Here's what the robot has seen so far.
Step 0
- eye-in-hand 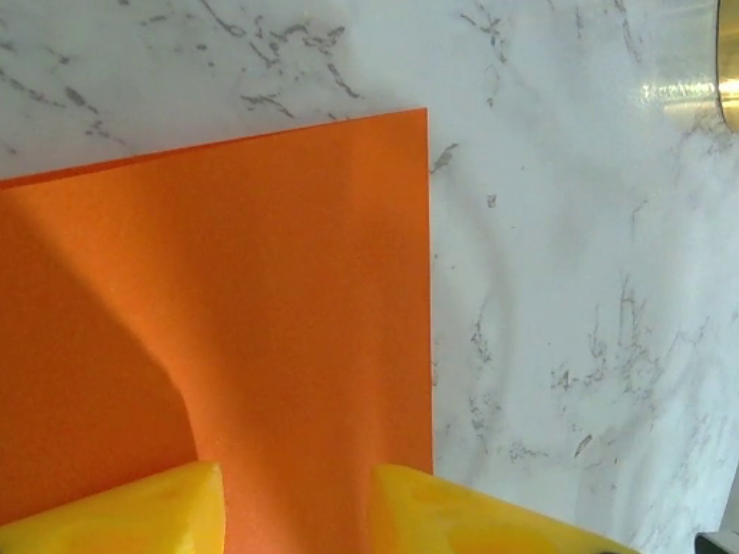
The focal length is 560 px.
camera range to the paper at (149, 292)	7.6 cm
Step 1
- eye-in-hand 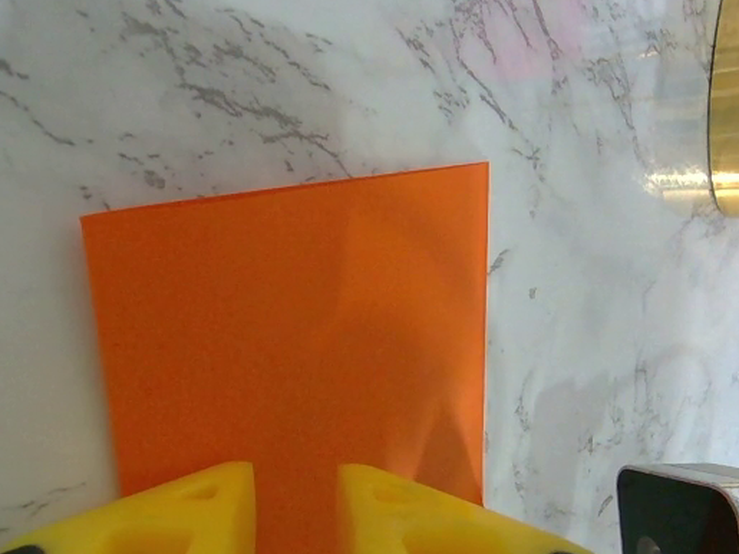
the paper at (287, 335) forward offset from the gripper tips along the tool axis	1.3 cm
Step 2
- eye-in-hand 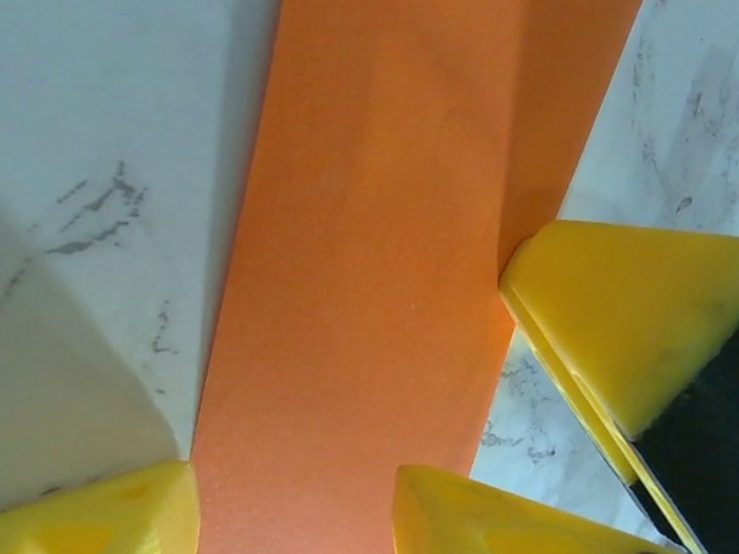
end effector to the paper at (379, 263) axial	2.6 cm
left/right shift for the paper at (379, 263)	Right 1.5 cm
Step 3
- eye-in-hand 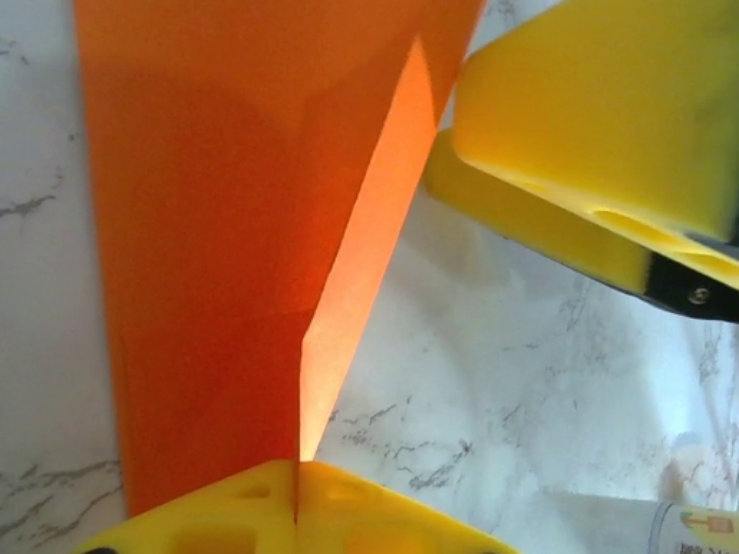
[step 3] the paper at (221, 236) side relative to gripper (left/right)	Left
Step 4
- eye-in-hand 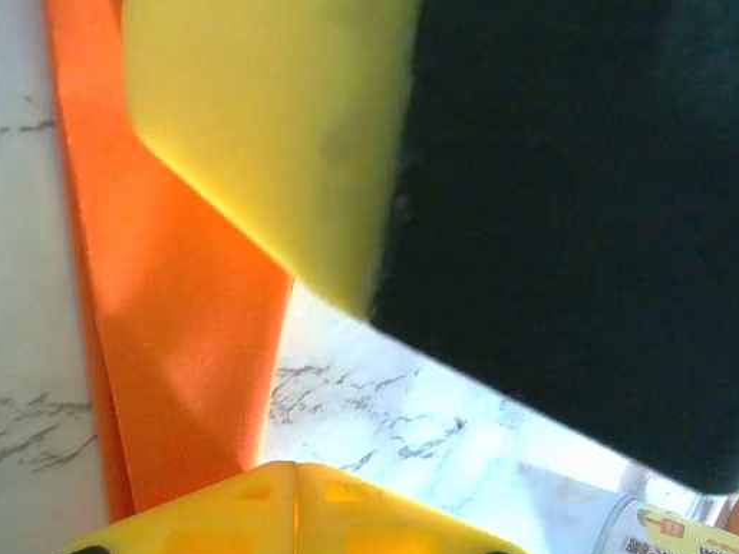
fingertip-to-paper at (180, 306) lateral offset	Left 1.7 cm
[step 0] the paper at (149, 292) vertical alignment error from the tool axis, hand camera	Up 3.8 cm
